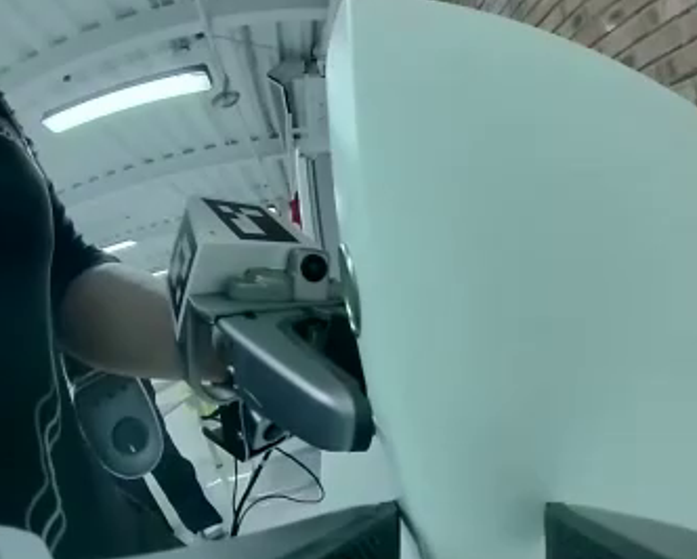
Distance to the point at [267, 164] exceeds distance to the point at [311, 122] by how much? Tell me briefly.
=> Estimated 99 cm.
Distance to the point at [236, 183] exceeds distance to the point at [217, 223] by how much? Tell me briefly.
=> Estimated 398 cm.
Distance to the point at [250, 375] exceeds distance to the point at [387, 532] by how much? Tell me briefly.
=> Estimated 5 cm.
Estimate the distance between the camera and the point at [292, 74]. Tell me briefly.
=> Somewhere near 233 cm.
